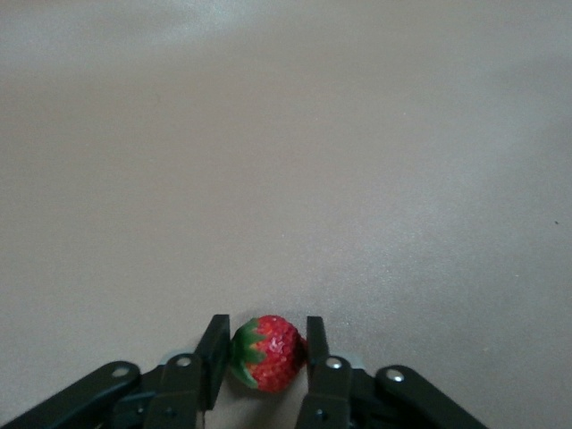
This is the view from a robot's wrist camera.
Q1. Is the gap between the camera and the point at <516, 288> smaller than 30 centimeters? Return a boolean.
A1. True

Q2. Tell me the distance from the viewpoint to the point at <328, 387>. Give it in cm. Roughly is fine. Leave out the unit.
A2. 10

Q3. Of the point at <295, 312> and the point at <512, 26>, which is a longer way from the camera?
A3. point at <512, 26>

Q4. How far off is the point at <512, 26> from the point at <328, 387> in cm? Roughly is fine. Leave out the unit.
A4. 37

